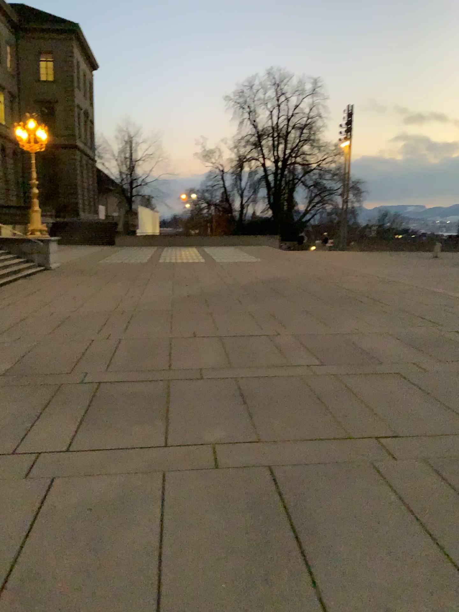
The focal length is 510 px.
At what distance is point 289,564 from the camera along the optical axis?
255 centimetres

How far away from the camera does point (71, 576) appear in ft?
8.07

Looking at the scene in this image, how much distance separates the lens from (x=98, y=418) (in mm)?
4469

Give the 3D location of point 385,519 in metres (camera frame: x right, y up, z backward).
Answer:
(0.91, -1.27, -2.95)

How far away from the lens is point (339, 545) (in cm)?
271

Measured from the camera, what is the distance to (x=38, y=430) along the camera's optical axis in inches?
166

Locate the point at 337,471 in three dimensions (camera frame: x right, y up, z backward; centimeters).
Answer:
(75, -118, -351)

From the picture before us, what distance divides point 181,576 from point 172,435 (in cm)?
174

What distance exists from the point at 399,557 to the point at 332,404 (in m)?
2.24

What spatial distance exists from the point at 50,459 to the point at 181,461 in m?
0.96

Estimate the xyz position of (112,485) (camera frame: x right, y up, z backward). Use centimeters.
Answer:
(-76, -122, -333)

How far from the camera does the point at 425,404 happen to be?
15.7ft

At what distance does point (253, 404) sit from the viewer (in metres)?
4.86

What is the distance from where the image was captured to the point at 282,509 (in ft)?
10.0

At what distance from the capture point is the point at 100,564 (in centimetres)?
255
